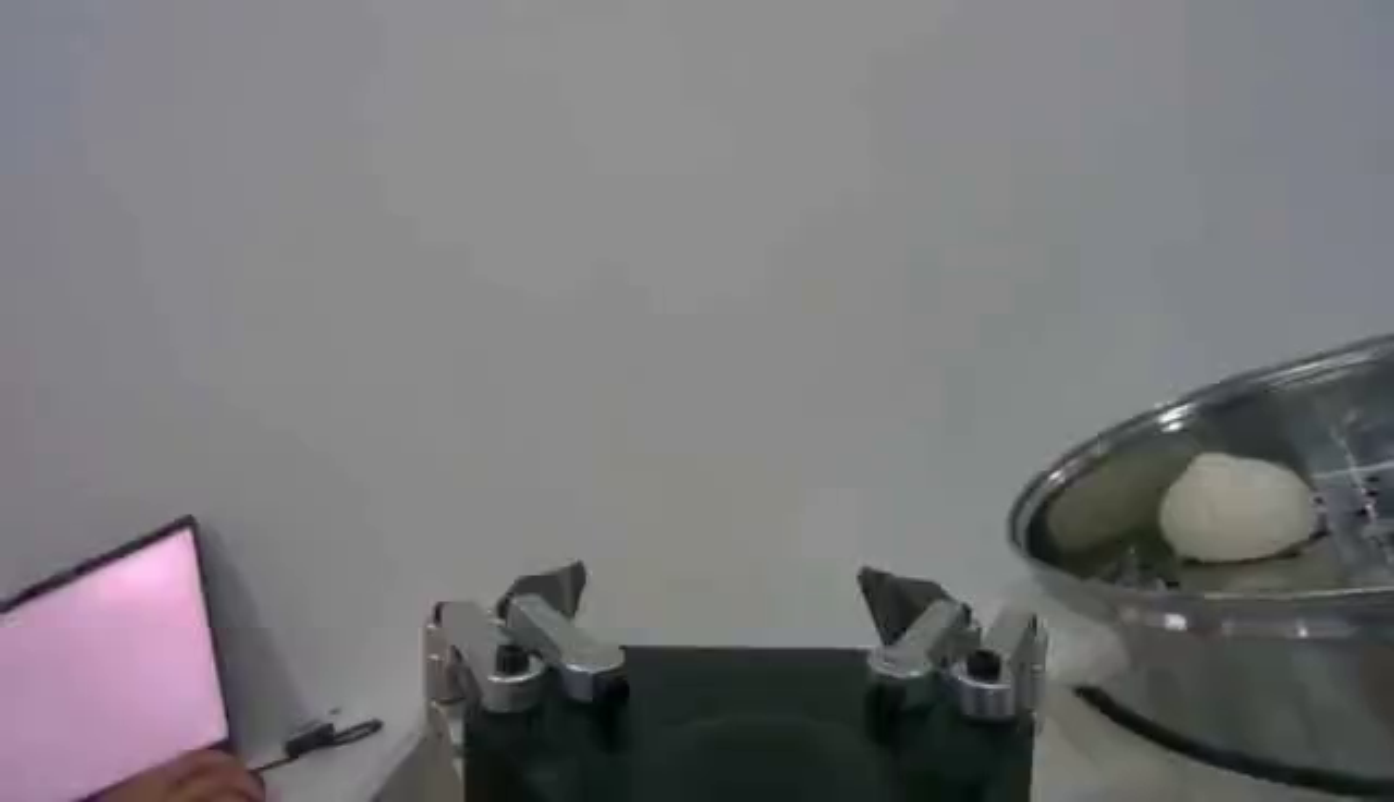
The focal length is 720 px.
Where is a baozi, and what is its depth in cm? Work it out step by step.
Location: (1238, 506)
Edge pixels: (1238, 456), (1238, 561)
Apparent size = 561 − 456 = 105 px
Actual size ≈ 5.9 cm
Depth = focal length × actual size / apparent size = 720 × 5.9 / 105 = 40.5 cm
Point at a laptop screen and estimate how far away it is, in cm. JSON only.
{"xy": [109, 678], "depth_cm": 72.8}
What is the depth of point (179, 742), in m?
0.69
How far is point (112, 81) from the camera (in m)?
0.70
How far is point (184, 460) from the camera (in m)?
0.74
